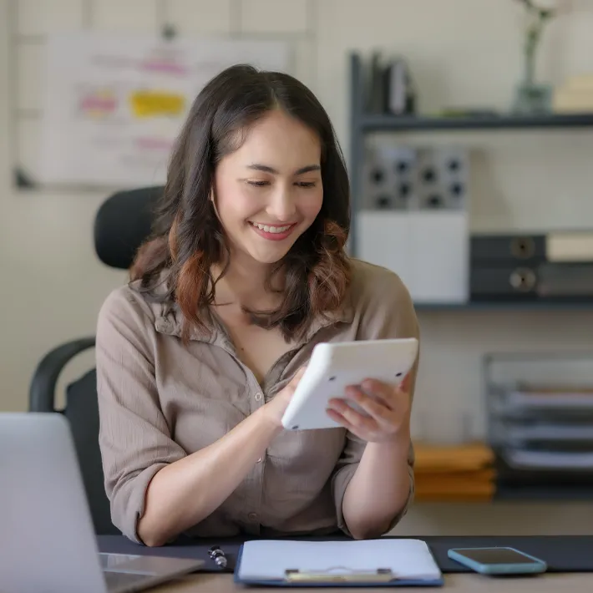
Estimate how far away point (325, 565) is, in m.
1.738
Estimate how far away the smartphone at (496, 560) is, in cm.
179.4
